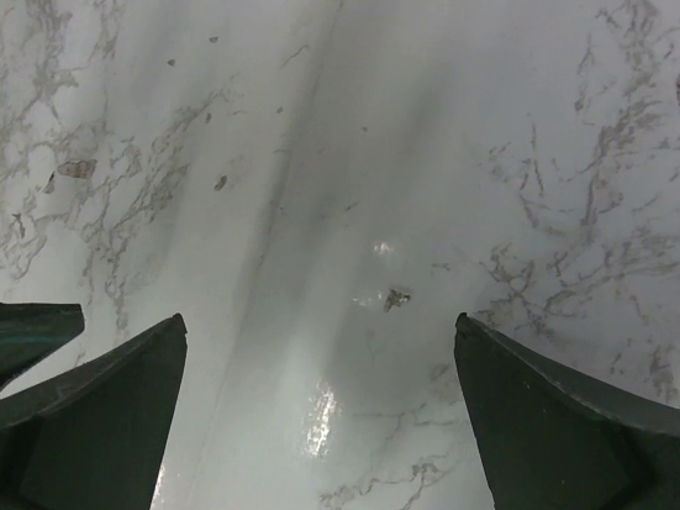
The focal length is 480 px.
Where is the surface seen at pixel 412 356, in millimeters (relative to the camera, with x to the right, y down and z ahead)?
(24, 34, 160)

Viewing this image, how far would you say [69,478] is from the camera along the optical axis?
81 millimetres

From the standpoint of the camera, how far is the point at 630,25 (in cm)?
13.7

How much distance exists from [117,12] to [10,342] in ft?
0.52

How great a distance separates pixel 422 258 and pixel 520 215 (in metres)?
0.03

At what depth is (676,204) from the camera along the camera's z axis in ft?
0.43

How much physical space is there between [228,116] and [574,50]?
4.84 inches

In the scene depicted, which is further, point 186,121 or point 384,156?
point 186,121

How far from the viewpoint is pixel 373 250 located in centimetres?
16.6

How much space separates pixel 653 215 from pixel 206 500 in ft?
0.62

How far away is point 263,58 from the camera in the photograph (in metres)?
0.19

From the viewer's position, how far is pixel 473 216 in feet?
0.50

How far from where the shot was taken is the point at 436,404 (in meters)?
0.16

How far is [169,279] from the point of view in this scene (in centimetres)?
20.2

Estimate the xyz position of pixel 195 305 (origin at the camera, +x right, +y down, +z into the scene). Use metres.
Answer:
(-0.059, 0.021, 0.196)

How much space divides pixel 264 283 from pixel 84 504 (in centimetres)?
10.5

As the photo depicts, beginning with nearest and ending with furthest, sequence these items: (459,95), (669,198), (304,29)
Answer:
(669,198) → (459,95) → (304,29)

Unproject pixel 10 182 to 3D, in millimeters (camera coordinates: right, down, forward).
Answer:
(-173, -38, 247)

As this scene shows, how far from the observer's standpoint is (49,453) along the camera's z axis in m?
0.07

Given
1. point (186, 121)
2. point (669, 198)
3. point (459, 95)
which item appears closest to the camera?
point (669, 198)

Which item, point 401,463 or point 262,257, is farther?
point 262,257

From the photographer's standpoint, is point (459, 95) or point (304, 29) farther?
point (304, 29)

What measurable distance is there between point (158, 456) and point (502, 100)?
14.3cm
